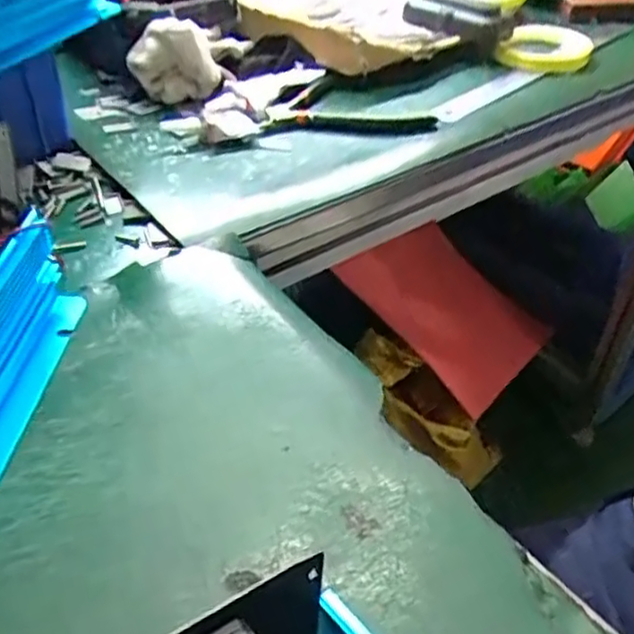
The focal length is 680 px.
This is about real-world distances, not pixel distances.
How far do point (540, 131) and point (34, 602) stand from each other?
49.6 cm

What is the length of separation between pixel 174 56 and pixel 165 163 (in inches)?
4.43

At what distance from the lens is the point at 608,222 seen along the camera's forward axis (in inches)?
44.14

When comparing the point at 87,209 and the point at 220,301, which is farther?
the point at 87,209

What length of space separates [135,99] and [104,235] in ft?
0.61

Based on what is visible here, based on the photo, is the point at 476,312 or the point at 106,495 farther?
the point at 476,312

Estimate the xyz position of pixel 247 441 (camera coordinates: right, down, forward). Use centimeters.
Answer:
(-3.1, 5.7, 30.8)

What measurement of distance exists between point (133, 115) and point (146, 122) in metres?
0.03

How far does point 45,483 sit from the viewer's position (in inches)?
11.28

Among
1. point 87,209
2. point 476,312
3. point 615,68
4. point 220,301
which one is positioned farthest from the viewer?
point 476,312

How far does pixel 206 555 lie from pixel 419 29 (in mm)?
540

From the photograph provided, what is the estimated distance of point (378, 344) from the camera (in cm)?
110.5

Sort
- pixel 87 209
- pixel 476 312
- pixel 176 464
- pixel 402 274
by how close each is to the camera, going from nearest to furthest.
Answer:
pixel 176 464 → pixel 87 209 → pixel 402 274 → pixel 476 312

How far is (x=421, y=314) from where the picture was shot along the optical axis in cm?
114.0

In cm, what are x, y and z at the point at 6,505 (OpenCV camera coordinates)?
(-12.5, 7.6, 27.4)

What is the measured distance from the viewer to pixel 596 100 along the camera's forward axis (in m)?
0.58

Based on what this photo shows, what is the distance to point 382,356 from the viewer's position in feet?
3.68

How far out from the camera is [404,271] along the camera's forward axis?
108.1cm

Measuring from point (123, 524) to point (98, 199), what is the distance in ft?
0.83

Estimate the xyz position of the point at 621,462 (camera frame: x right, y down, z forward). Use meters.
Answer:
(0.574, 0.274, 1.283)

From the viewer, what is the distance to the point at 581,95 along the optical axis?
0.59 meters

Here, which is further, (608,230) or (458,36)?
(608,230)

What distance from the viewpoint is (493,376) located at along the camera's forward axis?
1.24m
